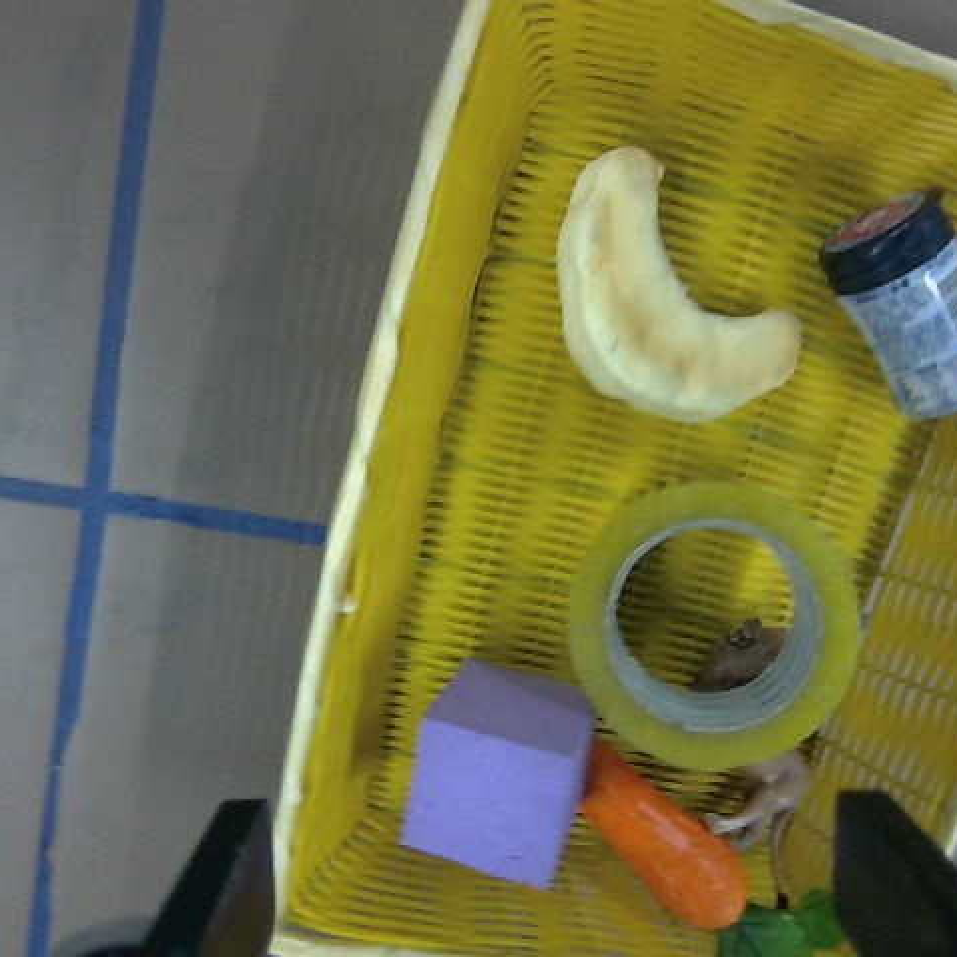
Operator: How far to the left or right of where the gripper is pointing is the tape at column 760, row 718? In millimetres, please. Use a full sentence.
Robot: The horizontal offset in the image from the tool tip to the tape is 95mm to the right.
Operator: How far to go forward till I'm level with the tape? In millimetres, please. Use a full sentence.
Robot: Depth-wise, along the approach, the tape lies in front of the fingers by 191mm.
